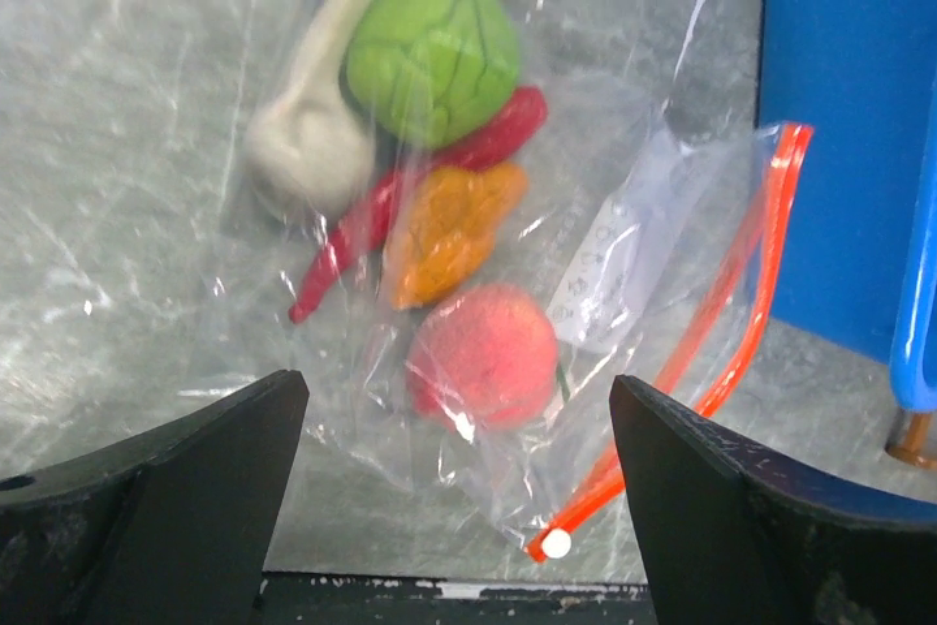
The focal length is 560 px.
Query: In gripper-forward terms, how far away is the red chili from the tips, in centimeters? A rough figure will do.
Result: The remaining forward travel before the fingers are even with the red chili is 15 cm.
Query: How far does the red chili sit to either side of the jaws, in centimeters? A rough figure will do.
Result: The sideways correction needed to align the end effector with the red chili is 1 cm right.
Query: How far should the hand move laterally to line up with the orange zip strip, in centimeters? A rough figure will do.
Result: Centering the tool tip on the orange zip strip calls for a sideways translation of 7 cm right.
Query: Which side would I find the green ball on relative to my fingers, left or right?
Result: To bring the tool in line with the green ball, nudge it left.
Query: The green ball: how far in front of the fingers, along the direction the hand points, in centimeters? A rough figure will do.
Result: Only counting the approach direction, the green ball is forward of the fingertip plane by 12 cm.
